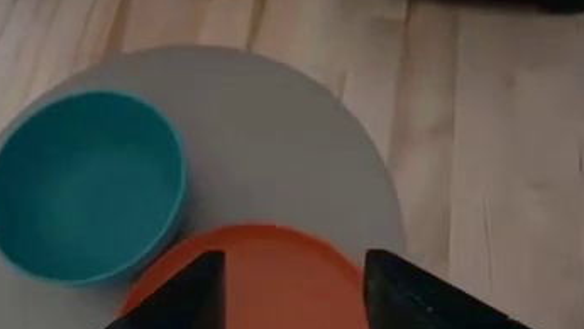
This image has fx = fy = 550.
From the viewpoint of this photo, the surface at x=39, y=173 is 42 centimetres away.
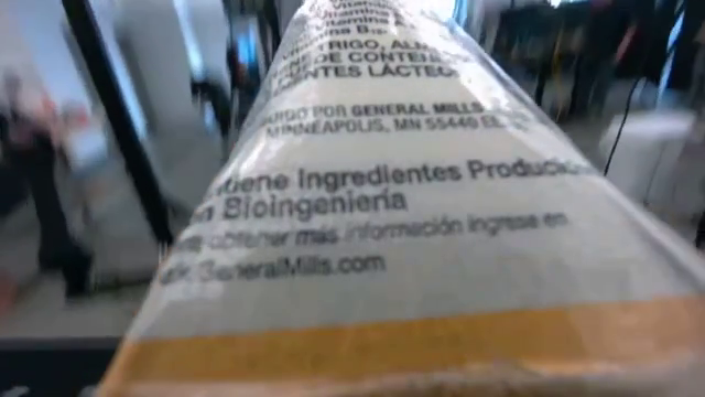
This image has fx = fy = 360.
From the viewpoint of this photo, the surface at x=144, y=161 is 75 centimetres away.
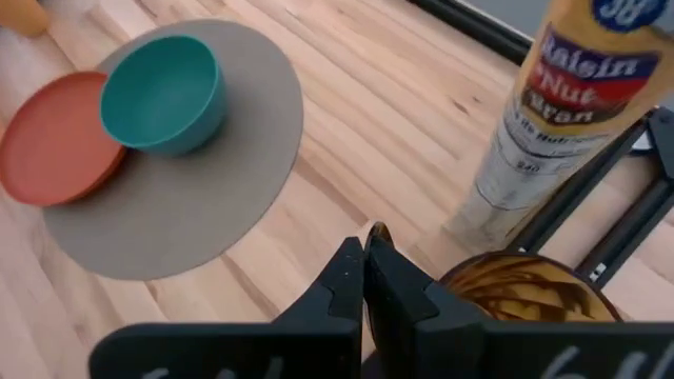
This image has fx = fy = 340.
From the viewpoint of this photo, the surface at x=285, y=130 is 42 centimetres away.
